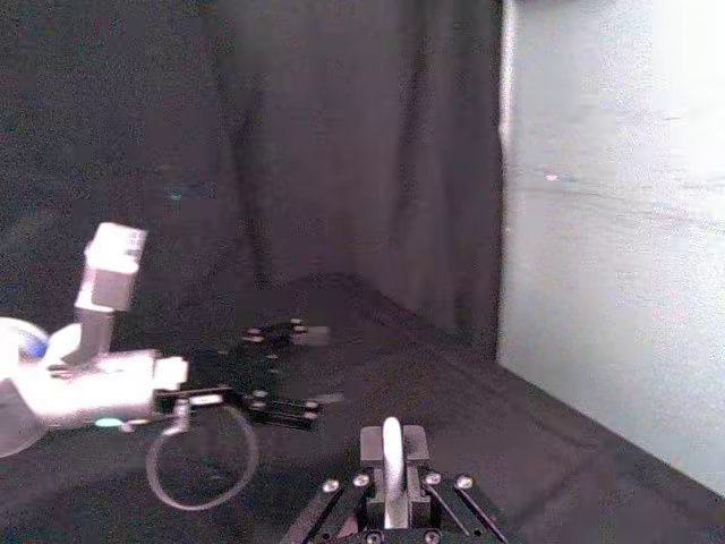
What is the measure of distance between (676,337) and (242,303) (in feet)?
2.314

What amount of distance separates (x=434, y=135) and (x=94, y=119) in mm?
562

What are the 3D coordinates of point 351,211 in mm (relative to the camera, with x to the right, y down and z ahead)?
(-20, -119, 873)

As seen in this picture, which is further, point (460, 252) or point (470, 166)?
point (460, 252)

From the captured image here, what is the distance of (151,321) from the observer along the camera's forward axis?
773 millimetres

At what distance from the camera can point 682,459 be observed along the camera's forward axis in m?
0.704

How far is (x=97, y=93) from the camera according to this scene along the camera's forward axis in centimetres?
64.4

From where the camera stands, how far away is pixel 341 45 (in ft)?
2.462

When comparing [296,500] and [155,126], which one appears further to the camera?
[155,126]

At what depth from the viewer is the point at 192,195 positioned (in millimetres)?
750

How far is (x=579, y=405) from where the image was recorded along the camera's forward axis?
84.9cm

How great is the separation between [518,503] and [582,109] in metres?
0.600

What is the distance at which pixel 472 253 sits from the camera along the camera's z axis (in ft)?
2.937

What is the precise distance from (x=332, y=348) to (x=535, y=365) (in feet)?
1.632

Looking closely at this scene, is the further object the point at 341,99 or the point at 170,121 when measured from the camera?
the point at 341,99

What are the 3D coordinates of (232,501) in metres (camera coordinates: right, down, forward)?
(-0.118, 0.209, 0.404)

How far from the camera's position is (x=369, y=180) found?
0.855 m

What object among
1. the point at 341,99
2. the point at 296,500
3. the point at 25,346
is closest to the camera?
the point at 25,346

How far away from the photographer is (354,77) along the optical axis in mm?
775

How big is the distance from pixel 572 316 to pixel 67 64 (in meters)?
0.902

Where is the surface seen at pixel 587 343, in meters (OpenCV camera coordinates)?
(0.407, 0.129, 0.802)

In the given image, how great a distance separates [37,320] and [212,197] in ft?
1.118

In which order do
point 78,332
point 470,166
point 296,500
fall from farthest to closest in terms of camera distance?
point 470,166
point 296,500
point 78,332
